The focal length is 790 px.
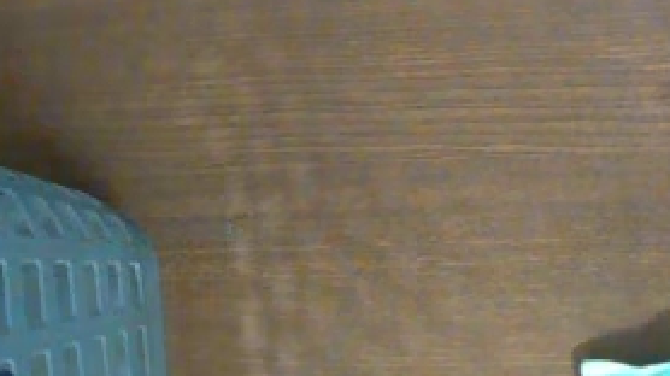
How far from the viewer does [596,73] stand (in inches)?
15.72

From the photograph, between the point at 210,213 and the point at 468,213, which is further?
the point at 210,213

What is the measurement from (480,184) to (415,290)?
0.066 m

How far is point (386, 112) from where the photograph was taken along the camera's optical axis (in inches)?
16.93

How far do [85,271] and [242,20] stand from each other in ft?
0.554

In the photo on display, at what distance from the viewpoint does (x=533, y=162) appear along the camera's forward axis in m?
0.406

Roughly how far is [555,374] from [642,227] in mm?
87

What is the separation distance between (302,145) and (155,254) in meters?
0.105

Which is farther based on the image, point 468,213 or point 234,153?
point 234,153

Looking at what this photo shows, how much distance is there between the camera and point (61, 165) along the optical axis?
48.3 centimetres

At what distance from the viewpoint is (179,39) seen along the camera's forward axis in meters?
0.468

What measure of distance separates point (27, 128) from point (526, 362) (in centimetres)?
32.2

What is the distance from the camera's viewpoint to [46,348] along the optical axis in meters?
0.331

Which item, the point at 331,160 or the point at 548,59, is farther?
the point at 331,160

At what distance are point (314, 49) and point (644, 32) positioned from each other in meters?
0.181

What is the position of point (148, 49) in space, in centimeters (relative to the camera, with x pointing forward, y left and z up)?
(47.3, 10.9, 8.3)

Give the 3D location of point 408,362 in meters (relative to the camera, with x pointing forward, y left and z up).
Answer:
(0.418, -0.040, -0.091)

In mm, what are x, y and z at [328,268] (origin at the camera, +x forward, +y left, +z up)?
(433, 2, -43)

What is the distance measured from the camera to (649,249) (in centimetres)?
38.7

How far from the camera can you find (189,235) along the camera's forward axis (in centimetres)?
45.7

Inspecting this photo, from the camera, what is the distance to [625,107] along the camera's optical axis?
0.394 m
